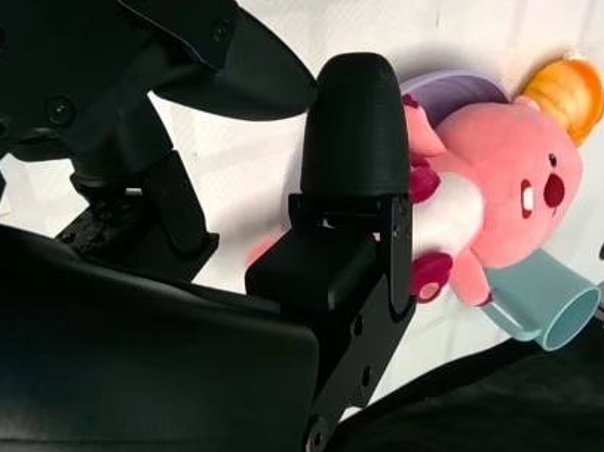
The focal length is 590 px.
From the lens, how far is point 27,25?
0.245ft

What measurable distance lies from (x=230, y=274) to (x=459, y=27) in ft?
0.772

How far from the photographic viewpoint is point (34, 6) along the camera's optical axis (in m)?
0.075

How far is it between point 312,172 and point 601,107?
42.2cm

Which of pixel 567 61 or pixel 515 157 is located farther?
pixel 567 61

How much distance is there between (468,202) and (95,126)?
30.3cm

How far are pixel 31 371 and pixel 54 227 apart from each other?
281 mm

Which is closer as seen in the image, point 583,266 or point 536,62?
point 536,62

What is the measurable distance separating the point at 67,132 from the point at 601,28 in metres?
0.526

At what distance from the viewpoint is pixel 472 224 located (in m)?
0.365

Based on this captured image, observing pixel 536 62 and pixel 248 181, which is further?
pixel 536 62

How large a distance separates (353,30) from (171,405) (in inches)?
12.49

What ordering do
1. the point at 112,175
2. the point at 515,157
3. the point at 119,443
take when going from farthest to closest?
the point at 515,157, the point at 112,175, the point at 119,443

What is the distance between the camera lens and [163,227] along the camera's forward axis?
12.2 centimetres

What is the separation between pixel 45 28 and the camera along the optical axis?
0.076m

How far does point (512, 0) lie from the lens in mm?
411

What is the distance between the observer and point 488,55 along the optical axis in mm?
429

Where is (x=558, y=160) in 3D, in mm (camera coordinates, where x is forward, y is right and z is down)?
(379, 171, -43)

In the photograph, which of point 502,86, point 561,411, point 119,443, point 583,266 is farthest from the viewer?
point 561,411

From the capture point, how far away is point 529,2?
0.421 metres

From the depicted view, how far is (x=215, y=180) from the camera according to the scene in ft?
1.187

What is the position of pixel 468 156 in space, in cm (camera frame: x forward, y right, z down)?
(37.0, 10.7, -4.5)

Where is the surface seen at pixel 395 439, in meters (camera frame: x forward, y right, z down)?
(0.924, 0.147, 0.334)
